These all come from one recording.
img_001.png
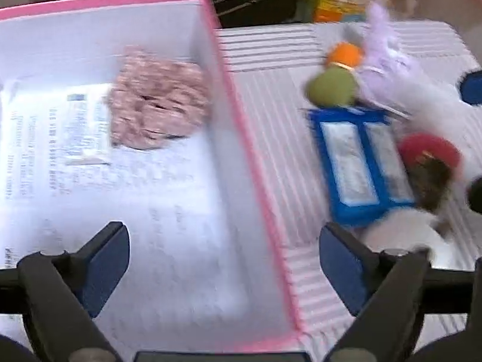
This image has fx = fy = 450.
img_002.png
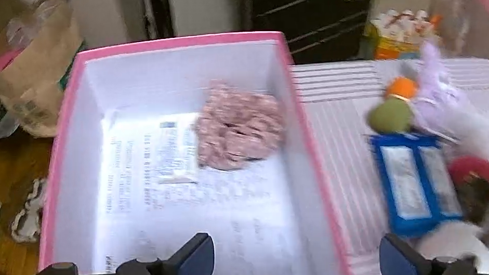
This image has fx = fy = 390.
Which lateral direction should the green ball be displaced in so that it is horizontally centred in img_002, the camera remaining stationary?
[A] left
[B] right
A
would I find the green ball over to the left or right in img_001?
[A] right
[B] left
A
